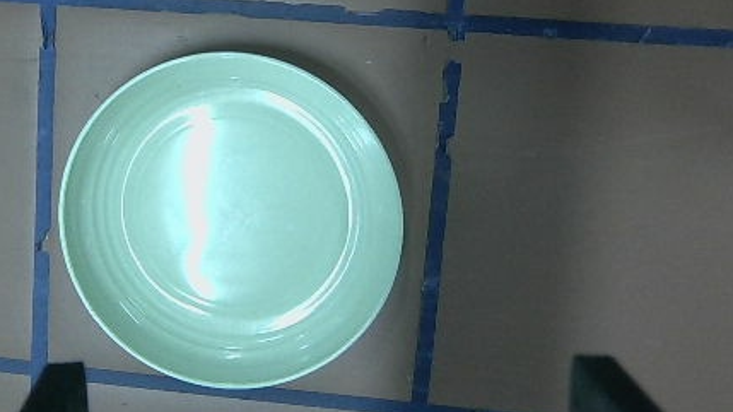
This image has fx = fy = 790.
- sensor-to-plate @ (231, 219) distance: 48.3 cm
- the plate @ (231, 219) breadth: 20.4 cm
